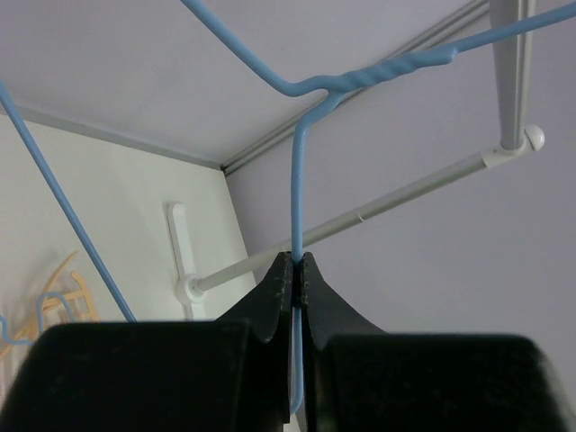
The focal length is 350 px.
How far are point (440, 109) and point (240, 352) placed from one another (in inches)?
31.70

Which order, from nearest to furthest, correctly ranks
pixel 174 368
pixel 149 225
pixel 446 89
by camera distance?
pixel 174 368 → pixel 149 225 → pixel 446 89

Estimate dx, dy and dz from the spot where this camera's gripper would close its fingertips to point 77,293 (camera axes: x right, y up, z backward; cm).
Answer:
(-30.8, -9.1, -34.8)

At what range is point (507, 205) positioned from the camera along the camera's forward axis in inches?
26.08

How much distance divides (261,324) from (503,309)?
28.24 inches

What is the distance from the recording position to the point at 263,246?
36.80 inches

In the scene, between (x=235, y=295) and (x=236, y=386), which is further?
(x=235, y=295)

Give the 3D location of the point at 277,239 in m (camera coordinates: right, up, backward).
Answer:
(-0.039, -0.060, -0.917)

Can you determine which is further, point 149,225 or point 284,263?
point 149,225

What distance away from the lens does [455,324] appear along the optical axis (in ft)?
2.269

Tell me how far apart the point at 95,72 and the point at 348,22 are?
448mm

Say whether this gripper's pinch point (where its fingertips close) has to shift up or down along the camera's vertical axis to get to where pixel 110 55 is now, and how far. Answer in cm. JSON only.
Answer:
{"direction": "up", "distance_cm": 27.2}

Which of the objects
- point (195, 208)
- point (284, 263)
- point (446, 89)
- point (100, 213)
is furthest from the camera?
point (195, 208)

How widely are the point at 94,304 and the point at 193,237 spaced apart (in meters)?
0.268

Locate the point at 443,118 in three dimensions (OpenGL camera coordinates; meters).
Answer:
(0.316, 0.206, -0.733)

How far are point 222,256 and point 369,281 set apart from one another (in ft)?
1.117

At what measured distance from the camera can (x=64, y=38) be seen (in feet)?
1.624

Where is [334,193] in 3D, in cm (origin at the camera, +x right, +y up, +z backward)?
(10.0, 5.4, -84.6)

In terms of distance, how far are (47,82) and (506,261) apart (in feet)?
2.796

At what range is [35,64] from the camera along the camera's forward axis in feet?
1.697

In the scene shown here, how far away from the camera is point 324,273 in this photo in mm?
843

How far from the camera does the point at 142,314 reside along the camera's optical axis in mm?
596

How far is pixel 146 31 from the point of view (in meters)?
0.528

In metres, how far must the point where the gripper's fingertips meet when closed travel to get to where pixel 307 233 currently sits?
0.388

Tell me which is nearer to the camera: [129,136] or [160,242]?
[160,242]

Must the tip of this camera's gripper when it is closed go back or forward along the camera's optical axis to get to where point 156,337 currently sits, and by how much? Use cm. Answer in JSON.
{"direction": "back", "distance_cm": 11.6}

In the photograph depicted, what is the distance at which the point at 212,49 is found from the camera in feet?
1.971
